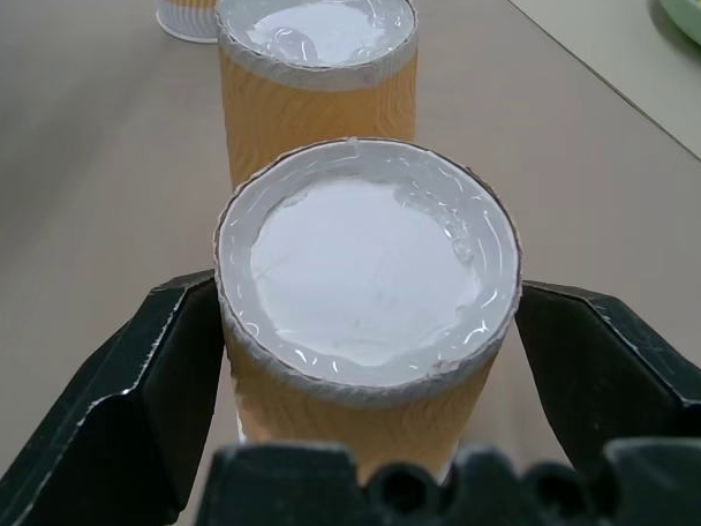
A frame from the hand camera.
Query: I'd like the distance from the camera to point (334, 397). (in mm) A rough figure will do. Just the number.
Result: 66
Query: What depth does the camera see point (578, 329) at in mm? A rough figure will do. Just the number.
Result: 77
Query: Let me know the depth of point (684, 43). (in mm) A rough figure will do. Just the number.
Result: 289
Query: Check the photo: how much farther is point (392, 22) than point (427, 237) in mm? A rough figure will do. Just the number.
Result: 34
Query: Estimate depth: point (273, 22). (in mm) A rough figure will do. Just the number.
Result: 112
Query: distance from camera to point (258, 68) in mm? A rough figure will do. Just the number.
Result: 106
